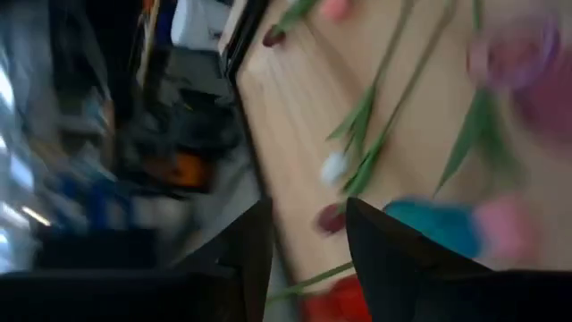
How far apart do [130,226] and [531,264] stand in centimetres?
470.6

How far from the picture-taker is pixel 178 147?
8.693ft

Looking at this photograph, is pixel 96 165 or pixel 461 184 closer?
pixel 461 184

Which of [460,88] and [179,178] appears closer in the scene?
[460,88]

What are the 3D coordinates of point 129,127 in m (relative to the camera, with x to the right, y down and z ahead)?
(-1.867, -0.425, 3.386)

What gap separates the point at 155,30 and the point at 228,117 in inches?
44.31

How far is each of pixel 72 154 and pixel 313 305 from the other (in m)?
4.78

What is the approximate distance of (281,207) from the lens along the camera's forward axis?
0.53 metres

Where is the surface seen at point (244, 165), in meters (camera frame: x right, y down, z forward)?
(-0.374, 0.012, 2.500)

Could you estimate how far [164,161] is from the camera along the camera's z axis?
2849 millimetres

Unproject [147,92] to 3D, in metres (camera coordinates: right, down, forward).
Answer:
(-1.786, -0.901, 3.650)

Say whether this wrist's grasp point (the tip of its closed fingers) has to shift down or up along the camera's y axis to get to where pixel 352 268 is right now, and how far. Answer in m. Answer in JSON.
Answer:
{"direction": "down", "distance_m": 0.120}

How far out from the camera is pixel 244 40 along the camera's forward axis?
66.8 centimetres

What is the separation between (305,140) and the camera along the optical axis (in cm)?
48.0

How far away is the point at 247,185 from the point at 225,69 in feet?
5.84

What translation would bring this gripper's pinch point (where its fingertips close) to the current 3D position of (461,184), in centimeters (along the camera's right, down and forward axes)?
(15.7, 0.1, 16.6)

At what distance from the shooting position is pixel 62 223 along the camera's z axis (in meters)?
3.80

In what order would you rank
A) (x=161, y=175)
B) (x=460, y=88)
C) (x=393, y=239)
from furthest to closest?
(x=161, y=175) > (x=460, y=88) > (x=393, y=239)

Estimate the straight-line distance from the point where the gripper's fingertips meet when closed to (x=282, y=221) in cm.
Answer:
41.9

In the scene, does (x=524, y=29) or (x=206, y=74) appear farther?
(x=206, y=74)

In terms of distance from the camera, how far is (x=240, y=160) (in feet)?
8.43

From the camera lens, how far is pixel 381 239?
0.07m

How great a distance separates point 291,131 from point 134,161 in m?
3.59

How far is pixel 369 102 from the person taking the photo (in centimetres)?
36.9

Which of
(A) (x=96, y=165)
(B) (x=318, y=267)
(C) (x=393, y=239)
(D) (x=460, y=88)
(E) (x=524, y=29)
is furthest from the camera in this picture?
(A) (x=96, y=165)

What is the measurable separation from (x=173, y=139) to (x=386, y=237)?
2.61m

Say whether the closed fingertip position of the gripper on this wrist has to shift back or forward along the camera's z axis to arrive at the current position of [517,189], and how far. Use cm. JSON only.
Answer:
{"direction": "forward", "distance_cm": 13.1}
